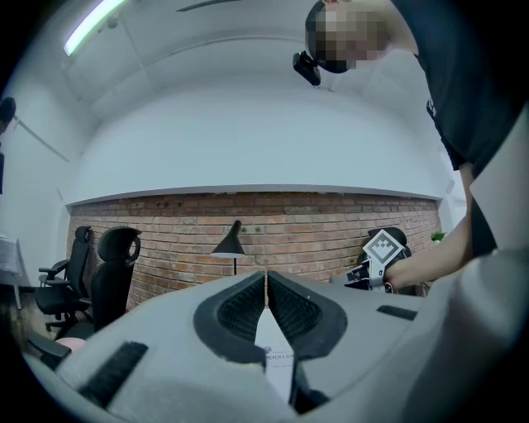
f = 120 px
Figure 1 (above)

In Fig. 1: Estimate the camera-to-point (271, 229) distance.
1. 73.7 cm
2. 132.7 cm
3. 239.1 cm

1.

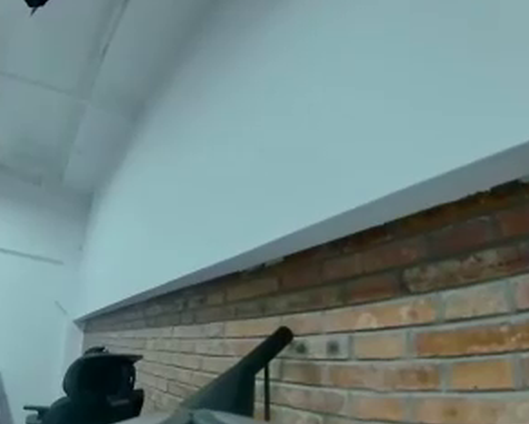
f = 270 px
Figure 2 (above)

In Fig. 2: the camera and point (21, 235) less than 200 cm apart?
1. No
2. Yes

1.

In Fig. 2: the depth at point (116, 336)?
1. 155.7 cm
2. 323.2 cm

1.

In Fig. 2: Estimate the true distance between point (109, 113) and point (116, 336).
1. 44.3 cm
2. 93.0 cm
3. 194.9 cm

3.

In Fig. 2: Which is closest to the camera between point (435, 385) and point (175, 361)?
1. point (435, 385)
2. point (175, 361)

1.

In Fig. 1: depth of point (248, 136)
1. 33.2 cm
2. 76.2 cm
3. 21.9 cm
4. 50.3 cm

2.

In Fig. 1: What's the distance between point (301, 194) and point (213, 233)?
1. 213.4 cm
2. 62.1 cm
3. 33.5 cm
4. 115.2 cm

2.

